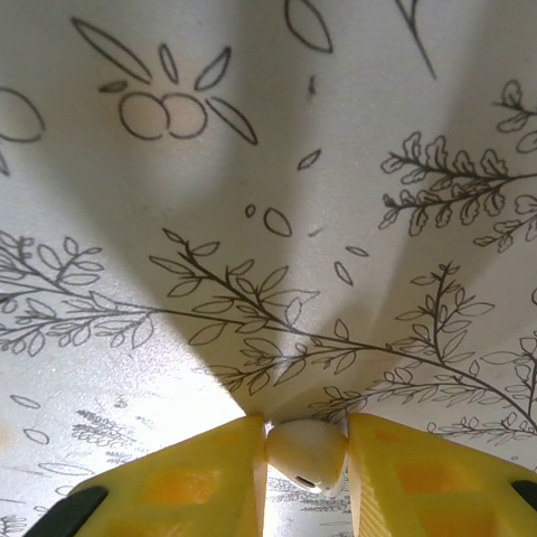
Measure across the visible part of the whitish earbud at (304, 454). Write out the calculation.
Physical size ≈ 1.4 cm
Edges: (300, 487), (310, 419)
Apparent size = √((310 − 300)² + (487 − 419)²) = 69 px
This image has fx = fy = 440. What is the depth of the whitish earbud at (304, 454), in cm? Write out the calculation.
Depth = focal length × physical size ÷ apparent size = 440 × 1.4 ÷ 69 = 8.9 cm
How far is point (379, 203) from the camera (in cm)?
5.7
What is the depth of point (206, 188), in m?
0.05
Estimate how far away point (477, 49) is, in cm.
4.6
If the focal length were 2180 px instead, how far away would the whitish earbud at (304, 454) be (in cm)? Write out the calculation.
Depth = focal length × physical size ÷ apparent size = 2180 × 1.4 ÷ 69 = 44.2 cm
